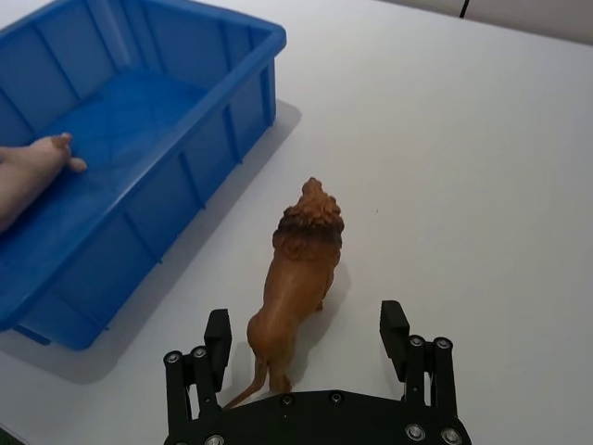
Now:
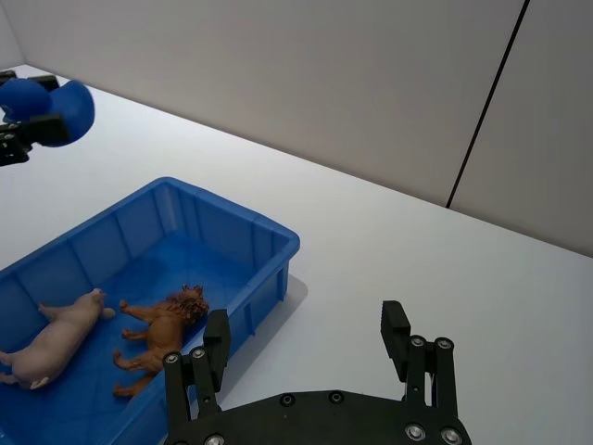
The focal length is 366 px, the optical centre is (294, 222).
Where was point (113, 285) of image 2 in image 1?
[61, 129]
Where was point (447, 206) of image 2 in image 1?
[462, 15]
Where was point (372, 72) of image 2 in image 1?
out of view
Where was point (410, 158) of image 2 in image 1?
out of view
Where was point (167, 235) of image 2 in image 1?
[120, 72]
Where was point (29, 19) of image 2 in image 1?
out of view
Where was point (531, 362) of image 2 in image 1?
[570, 164]
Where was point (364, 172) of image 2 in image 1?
out of view
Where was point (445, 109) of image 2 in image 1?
out of view
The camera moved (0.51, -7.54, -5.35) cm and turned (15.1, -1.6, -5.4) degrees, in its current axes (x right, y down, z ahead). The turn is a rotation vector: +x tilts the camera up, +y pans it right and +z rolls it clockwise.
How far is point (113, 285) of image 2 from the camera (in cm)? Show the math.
Match in image 1: (61, 129)
Lens distortion: small
With the camera's turn undone = (61, 129) rotated by (-15.1, 1.6, 5.4) degrees = (88, 208)
Shift in y = 208 - 285 = -77 px
Pixels from centre = 208 - 222 = -14 px
Depth = (focal length × move down - pixels from centre × move ahead) / shift = (366 × (-7.54) - (-14) × (-5.35)) / (-77) = (-2759.64 - 74.9) / (-77) = -2834.54 / (-77) = 36.8 cm
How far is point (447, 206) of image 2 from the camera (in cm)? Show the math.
Match in image 1: (462, 15)
Lens distortion: small
With the camera's turn undone = (462, 15) rotated by (-15.1, 1.6, 5.4) degrees = (470, 141)
Shift in y = 141 - 206 = -65 px
Pixels from centre = 141 - 222 = -81 px
Depth = (focal length × move down - pixels from centre × move ahead) / shift = (366 × (-7.54) - (-81) × (-5.35)) / (-65) = (-2759.64 - 433.35) / (-65) = -3192.99 / (-65) = 49.1 cm
